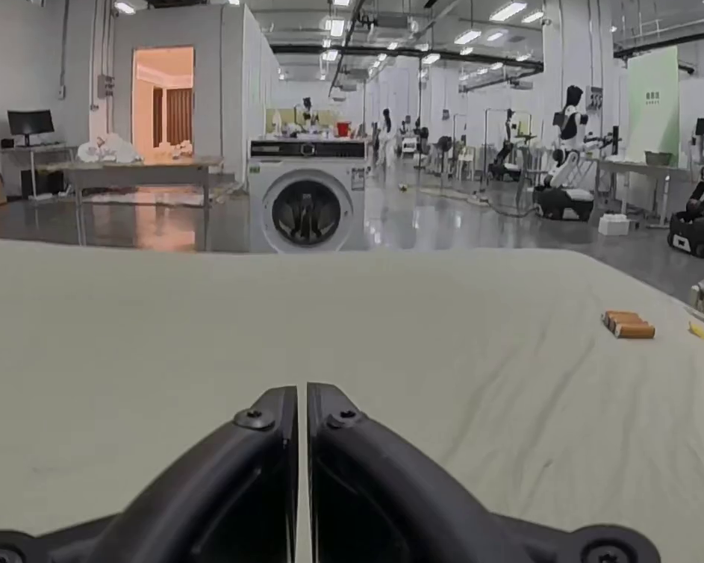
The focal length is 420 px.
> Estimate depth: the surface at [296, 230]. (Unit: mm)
Around 2290 mm.
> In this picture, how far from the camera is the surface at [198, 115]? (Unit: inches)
250.4 in or so.
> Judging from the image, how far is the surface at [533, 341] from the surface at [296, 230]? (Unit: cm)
roughly 179.5 cm
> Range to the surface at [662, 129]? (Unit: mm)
About 4075 mm.
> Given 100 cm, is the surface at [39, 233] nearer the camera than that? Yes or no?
no
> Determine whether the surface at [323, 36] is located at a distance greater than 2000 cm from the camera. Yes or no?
no
